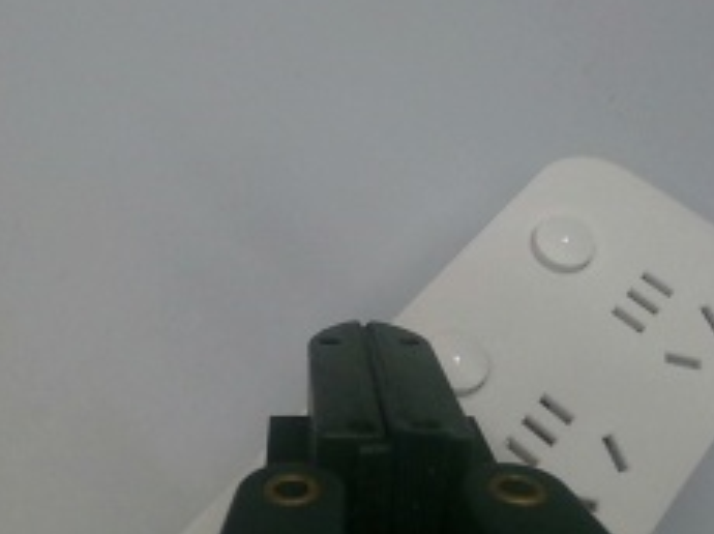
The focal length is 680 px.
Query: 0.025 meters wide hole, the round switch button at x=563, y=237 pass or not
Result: yes
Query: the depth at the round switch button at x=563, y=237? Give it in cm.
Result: ~15.7 centimeters
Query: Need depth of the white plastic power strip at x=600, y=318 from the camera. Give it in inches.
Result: ~5.9 inches
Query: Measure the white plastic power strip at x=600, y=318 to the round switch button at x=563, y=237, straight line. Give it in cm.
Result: ~2.1 centimeters
